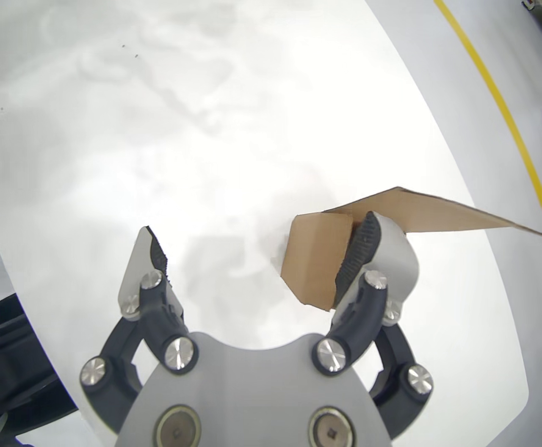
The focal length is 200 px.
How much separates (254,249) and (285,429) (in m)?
0.20

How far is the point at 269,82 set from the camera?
0.856ft

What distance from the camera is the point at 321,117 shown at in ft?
0.88

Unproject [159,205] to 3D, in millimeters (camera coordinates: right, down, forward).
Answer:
(-122, -11, 238)

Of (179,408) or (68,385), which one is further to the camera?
(68,385)

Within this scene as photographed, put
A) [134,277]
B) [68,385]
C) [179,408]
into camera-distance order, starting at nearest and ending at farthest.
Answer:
[179,408]
[134,277]
[68,385]

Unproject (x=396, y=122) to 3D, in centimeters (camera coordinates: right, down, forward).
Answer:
(19.2, -13.4, 28.0)

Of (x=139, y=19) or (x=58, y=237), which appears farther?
(x=139, y=19)

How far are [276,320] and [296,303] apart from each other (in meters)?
0.03

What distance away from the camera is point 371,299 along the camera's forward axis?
2.78 inches

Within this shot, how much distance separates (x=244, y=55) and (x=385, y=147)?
0.23 m

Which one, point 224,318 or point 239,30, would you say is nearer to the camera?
point 224,318

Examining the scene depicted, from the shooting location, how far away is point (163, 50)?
0.25 metres

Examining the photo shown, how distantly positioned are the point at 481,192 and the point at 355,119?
27.71 inches

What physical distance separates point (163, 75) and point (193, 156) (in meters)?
0.11

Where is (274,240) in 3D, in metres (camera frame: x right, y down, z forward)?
(0.012, 0.031, 0.250)

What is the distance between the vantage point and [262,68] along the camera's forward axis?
261 millimetres

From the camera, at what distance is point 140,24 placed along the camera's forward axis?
0.25m

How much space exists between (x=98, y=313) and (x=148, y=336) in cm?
22.9

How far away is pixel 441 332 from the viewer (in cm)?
26.6

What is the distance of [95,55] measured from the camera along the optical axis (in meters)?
0.24

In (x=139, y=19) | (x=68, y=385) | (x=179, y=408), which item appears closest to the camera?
(x=179, y=408)

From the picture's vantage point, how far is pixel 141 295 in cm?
7.8
